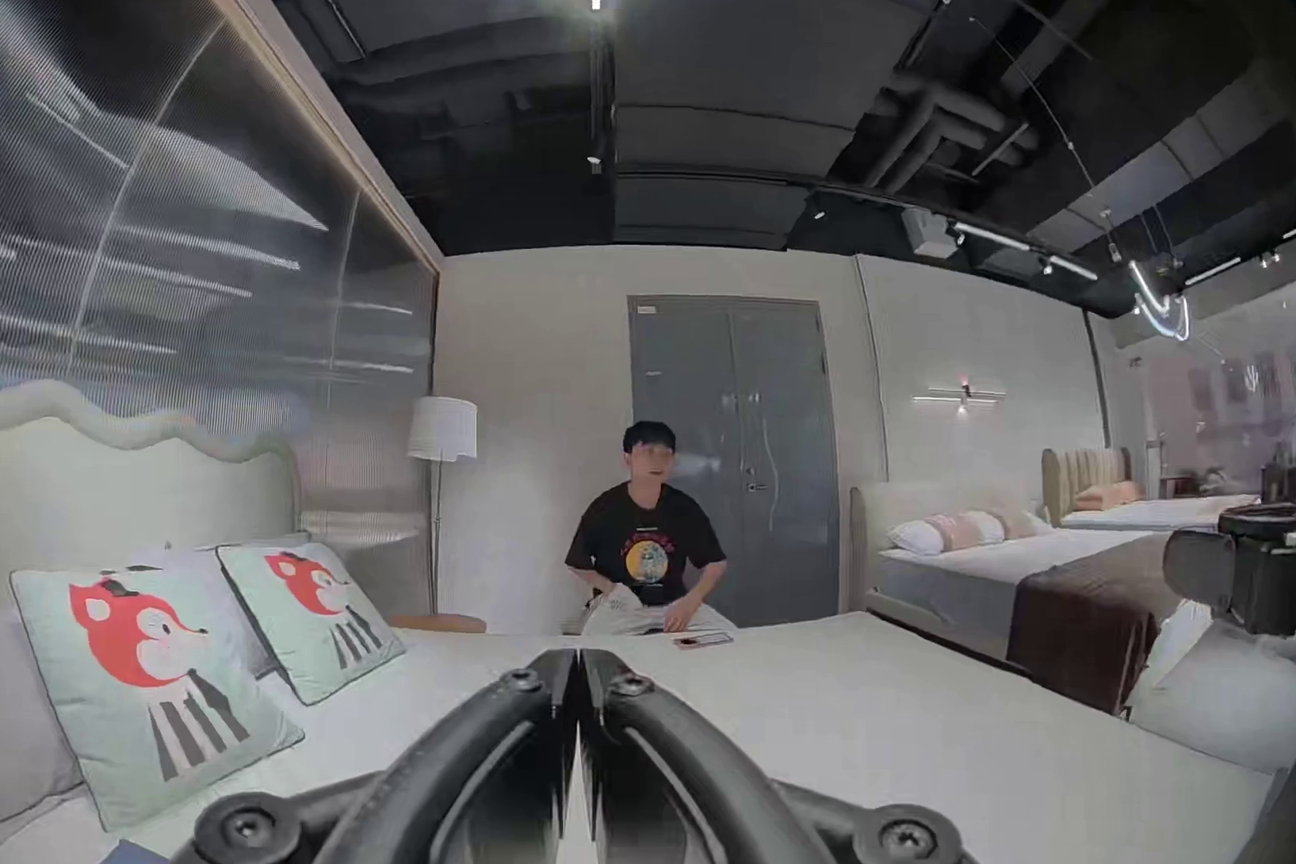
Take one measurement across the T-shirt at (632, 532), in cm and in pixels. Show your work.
Real span ≈ 49.5 cm
Edge pixels: (586, 509), (701, 566)
Span in pixels = √((701 − 586)² + (566 − 509)²) = 128 px
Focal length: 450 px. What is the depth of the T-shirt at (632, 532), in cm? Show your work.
Distance = focal length × real span / span in pixels = 450 × 49.5 / 128 = 174.0 cm
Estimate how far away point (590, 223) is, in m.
3.05
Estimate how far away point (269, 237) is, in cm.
126.0
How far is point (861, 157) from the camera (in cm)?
272.6
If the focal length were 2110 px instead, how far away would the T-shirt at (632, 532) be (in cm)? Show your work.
Distance = focal length × real span / span in pixels = 2110 × 49.5 / 128 = 816.0 cm
